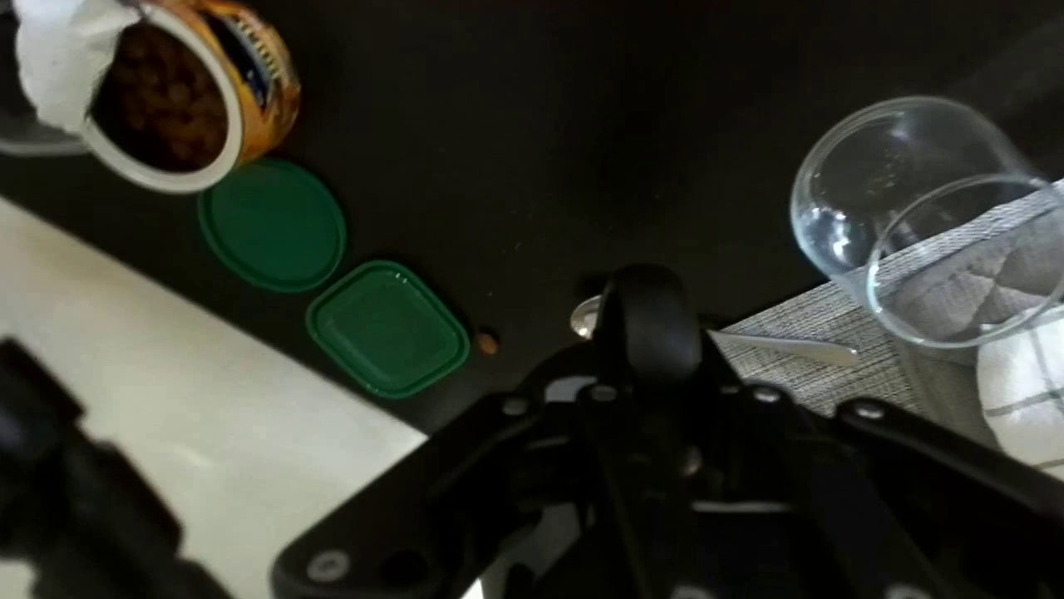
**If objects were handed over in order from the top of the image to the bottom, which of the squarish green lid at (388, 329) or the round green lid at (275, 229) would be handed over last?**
The squarish green lid.

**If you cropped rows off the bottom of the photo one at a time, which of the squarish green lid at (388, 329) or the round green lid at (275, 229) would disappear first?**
The squarish green lid.

